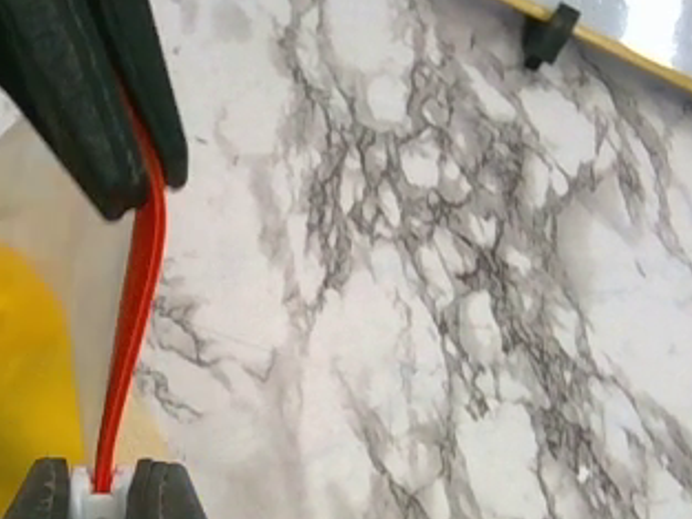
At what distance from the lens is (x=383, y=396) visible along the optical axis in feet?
1.47

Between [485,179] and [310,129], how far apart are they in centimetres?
9.8

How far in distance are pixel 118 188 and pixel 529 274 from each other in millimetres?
402

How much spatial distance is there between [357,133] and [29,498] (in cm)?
41.4

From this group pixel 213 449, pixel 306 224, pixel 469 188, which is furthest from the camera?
pixel 469 188

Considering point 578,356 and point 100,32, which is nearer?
point 100,32

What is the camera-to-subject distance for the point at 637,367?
511 mm

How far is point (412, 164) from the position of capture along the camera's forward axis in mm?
520

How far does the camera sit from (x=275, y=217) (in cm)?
47.2

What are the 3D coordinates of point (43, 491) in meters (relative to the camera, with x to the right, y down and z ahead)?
(-0.039, 0.030, 0.117)

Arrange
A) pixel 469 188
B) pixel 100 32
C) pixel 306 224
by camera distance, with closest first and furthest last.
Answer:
pixel 100 32, pixel 306 224, pixel 469 188

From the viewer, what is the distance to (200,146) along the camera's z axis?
0.47 meters

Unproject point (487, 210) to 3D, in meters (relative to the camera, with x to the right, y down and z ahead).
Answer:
(0.070, -0.024, 0.523)

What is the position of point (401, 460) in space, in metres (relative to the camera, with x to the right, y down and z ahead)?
(0.023, 0.090, 0.435)

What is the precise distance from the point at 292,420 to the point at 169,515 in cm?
31.7

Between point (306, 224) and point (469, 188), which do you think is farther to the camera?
point (469, 188)

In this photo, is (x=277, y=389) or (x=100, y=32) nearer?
(x=100, y=32)

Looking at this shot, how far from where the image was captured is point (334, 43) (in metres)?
0.54

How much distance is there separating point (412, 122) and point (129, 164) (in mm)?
411

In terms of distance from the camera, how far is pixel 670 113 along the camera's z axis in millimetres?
610

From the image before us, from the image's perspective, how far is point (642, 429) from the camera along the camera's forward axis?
49.4 centimetres

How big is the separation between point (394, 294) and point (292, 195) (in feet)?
0.23

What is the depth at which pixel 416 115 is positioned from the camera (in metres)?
0.54
